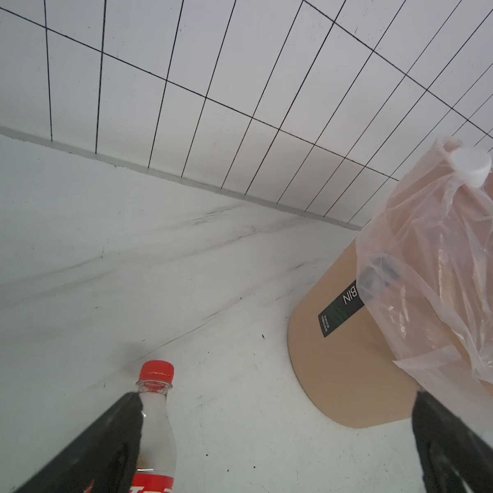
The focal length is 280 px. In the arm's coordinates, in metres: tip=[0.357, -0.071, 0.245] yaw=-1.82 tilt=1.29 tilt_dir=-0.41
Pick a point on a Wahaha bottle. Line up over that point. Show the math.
Wahaha bottle: pixel (156, 463)
Going straight down, the gripper lands at: (152, 476)
Error right in the picture ≈ 0.001 m
Error up in the picture ≈ 0.008 m
Picture right, in the arm's axes = (cos(yaw), sin(yaw)) = (cos(-1.82), sin(-1.82)) = (-0.247, -0.969)
Picture up, in the arm's axes = (-sin(yaw), cos(yaw)) = (0.969, -0.247)
Move = error right · picture right + error up · picture up = 0.001 · (-0.247, -0.969) + 0.008 · (0.969, -0.247) = (0.008, -0.003) m
Goal = tip + move = (0.357, -0.071) + (0.008, -0.003) = (0.365, -0.074) m
Distance to move = √(0.008² + (-0.003)²) = 0.009 m
Lined up before moving (within 0.02 m)? 0.009 < 0.02, so yes
